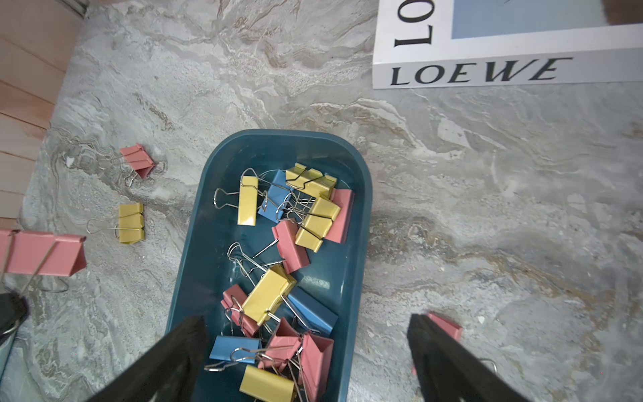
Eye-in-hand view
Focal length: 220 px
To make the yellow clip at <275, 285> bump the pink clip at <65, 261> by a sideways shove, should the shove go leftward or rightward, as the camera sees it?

leftward

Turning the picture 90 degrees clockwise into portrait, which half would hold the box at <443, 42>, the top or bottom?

bottom

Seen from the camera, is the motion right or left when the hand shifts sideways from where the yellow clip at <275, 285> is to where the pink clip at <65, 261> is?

left

